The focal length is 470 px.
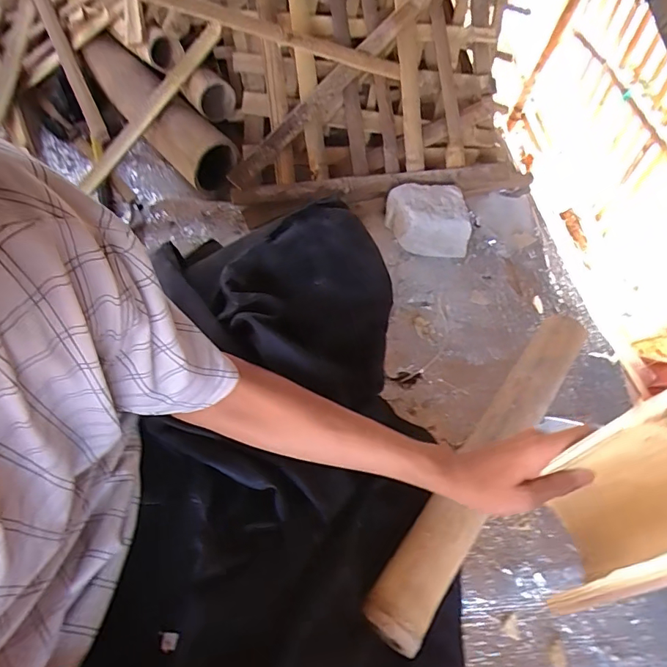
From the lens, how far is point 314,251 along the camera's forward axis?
23.99 inches

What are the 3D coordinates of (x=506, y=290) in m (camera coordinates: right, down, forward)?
(0.306, -0.076, 0.827)

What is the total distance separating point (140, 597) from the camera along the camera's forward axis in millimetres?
416

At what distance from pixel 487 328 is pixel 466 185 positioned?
28.5cm

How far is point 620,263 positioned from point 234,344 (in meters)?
1.66

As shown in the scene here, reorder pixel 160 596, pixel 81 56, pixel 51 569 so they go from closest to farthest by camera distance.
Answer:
pixel 51 569
pixel 160 596
pixel 81 56

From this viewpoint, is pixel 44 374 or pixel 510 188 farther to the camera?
pixel 510 188

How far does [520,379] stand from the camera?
0.68 m

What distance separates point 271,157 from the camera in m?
0.84

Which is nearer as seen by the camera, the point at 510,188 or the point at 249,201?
the point at 249,201

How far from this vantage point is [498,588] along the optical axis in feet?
1.91

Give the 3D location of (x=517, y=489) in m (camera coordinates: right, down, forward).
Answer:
(0.173, 0.147, 0.441)

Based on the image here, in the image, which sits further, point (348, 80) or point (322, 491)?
point (348, 80)

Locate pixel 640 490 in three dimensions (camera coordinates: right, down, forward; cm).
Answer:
(27.7, 14.2, 42.2)

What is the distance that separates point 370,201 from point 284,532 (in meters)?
0.62

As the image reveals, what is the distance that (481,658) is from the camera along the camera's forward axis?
54.4 cm

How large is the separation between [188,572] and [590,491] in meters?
0.39

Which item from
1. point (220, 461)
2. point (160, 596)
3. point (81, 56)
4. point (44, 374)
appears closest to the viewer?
point (44, 374)

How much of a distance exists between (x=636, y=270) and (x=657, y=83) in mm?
593

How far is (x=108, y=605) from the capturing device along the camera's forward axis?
410mm

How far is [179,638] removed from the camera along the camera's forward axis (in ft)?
1.32

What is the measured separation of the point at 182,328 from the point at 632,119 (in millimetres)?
1817

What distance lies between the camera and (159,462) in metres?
0.47
